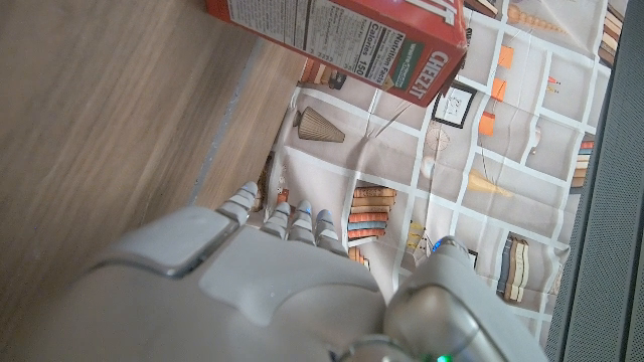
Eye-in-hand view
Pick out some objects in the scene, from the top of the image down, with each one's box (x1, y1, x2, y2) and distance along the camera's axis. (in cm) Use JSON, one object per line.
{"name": "red Cheez-It box", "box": [206, 0, 467, 107], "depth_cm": 15.3}
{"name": "bookshelf print fabric", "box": [267, 0, 610, 343], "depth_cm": 56.9}

